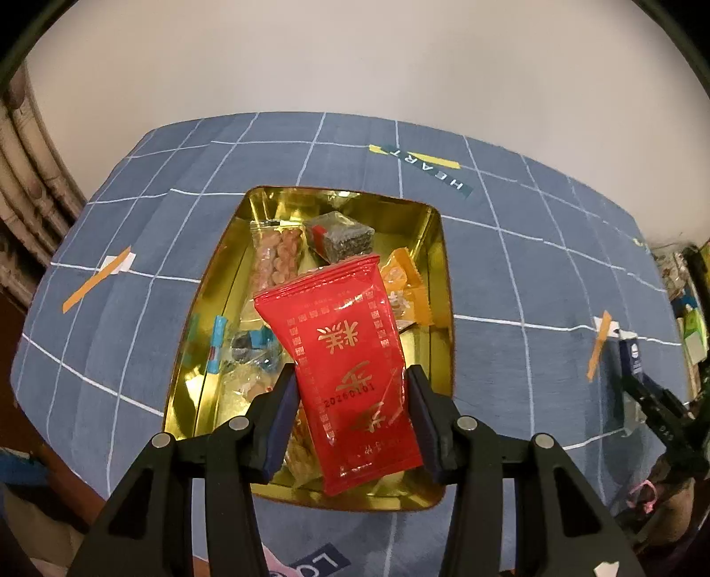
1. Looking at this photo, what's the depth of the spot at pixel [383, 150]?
0.351m
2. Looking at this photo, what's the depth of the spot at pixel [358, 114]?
0.402m
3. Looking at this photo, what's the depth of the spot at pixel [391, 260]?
0.205m
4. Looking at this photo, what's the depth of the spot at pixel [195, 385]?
0.171m
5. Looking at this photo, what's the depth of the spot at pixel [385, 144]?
0.360m
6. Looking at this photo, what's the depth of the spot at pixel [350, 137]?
0.363m
